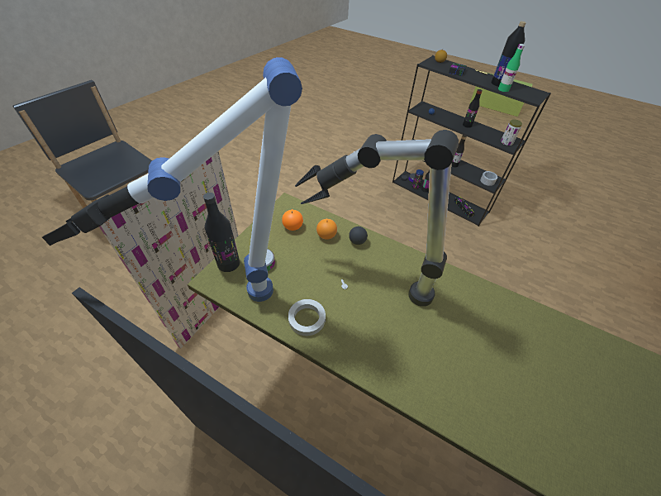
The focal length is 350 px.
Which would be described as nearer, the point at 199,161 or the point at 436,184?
the point at 199,161

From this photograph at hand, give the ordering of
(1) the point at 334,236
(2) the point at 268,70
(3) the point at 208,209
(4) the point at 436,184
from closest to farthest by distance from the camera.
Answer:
1. (2) the point at 268,70
2. (4) the point at 436,184
3. (3) the point at 208,209
4. (1) the point at 334,236

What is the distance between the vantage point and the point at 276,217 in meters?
1.363

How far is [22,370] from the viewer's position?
1.785 metres

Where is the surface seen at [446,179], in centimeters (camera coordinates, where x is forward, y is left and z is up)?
(79.5, -26.1, 15.3)

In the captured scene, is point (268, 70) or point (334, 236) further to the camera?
point (334, 236)

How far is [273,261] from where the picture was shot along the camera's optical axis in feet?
3.902

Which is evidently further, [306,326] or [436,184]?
[306,326]

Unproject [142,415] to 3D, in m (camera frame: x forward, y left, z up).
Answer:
(1.669, 0.888, -0.791)

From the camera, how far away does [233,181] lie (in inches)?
110.84

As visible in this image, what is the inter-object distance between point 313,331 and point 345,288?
0.195 m

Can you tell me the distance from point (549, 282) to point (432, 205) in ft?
6.106

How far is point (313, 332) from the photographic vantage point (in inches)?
40.80

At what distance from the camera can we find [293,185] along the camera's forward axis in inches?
110.56

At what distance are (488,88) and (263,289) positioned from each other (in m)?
1.757

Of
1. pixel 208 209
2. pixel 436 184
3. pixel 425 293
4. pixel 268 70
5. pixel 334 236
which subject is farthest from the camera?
pixel 334 236

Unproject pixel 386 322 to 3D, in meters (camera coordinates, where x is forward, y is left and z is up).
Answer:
(1.080, -0.171, -0.229)

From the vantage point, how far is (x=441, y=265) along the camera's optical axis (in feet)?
3.223

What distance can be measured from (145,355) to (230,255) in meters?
0.384

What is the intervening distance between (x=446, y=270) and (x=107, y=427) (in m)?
1.664

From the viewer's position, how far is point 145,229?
4.442ft

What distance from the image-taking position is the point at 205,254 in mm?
1741

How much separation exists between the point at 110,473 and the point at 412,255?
1.575 m
